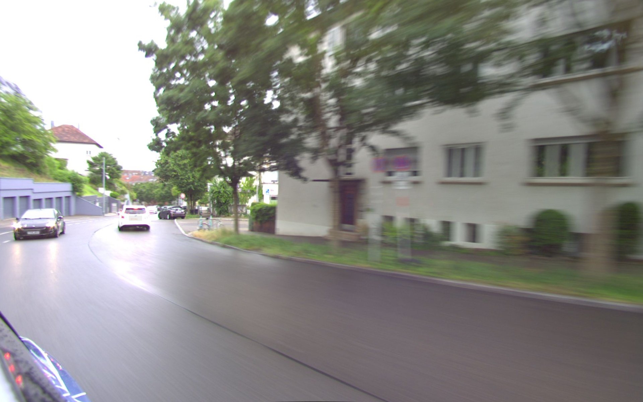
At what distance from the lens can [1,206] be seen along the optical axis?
3091 cm

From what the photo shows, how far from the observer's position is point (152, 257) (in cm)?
1041

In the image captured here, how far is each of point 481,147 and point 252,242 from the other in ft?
31.2

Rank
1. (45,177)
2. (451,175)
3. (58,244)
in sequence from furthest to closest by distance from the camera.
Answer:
(45,177) > (58,244) > (451,175)

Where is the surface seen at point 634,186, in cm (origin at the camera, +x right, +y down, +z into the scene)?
(828, -35, 870)

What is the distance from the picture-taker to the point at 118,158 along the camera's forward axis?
70.0 meters

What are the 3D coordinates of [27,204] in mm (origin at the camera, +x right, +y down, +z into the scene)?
(-30926, 500, 35811)

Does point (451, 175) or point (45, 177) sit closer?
point (451, 175)

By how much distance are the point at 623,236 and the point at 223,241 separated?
12752 millimetres

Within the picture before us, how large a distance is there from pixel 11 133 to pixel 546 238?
50.1 meters

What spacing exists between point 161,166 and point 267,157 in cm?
3535

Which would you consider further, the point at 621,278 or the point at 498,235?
the point at 498,235

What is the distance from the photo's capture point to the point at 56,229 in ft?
56.6

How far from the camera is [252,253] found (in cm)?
1165

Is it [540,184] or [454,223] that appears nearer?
[540,184]

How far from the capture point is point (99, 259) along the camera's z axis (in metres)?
9.63

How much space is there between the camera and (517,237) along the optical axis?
380 inches

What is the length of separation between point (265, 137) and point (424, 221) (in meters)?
6.68

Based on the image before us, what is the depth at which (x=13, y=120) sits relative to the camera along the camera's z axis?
38.3 meters

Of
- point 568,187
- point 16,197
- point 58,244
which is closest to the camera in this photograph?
point 568,187

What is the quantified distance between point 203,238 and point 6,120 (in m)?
37.8

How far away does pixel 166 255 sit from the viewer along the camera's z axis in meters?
10.7

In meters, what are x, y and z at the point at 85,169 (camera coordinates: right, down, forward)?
(-48.43, -6.24, 70.18)
